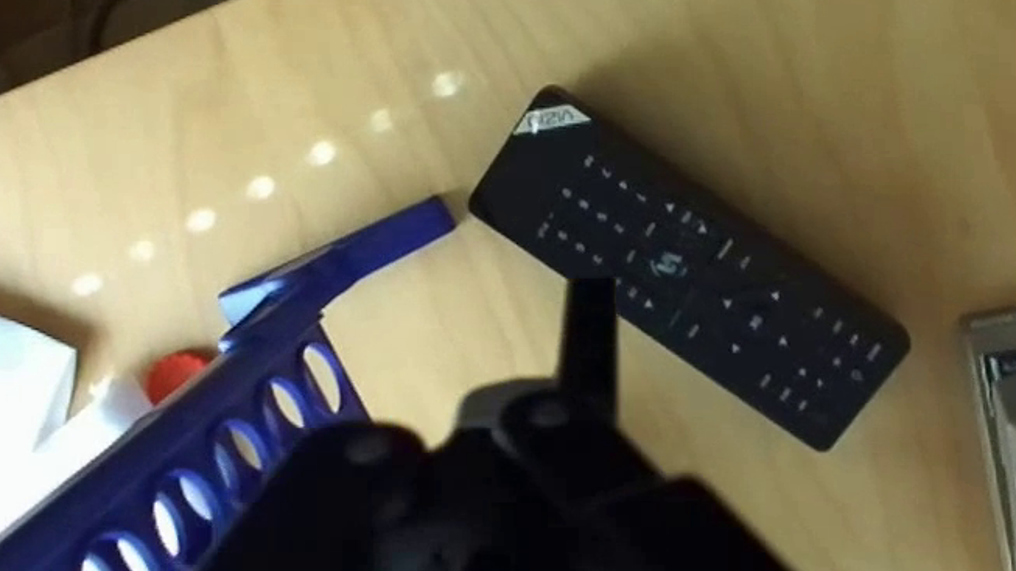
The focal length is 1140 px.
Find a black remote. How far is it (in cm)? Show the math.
Position in the image: (592, 204)
Edge pixels: (505, 143), (870, 395)
Size in the image = sqrt((870 - 505)^2 + (395 - 143)^2) = 444 px
Real size ≈ 15.6 cm
Distance = focal length * real size / size in the image = 1140 * 15.6 / 444 = 40.1 cm
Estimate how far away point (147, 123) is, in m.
0.438
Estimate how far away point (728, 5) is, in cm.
40.6
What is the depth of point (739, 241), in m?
0.397
